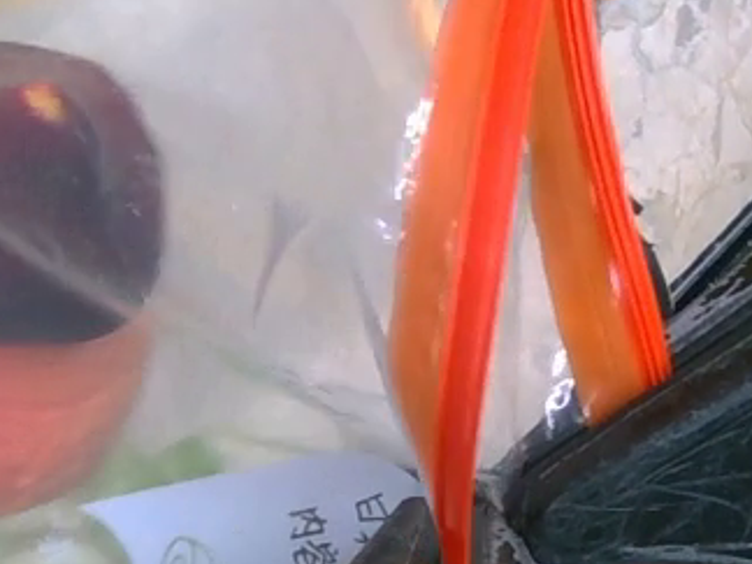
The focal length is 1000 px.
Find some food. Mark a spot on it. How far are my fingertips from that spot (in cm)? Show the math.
Where the fingertips would meet: pixel (457, 518), depth ~ 14.8 cm
Food: pixel (5, 198), depth ~ 31.5 cm
Ahead = object depth - fingertip depth = 31.5 - 14.8 = 16.7 cm
Right of the fingertips ~ -15.1 cm
Down from the fingertips ~ -7.3 cm
Distance = sqrt(ahead**2 + right**2 + down**2) = sqrt(16.7**2 + (-15.1)**2 + (-7.3)**2) = 23.7 cm
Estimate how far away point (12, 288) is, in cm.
31.6
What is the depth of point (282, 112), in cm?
36.9
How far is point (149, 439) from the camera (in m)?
0.34
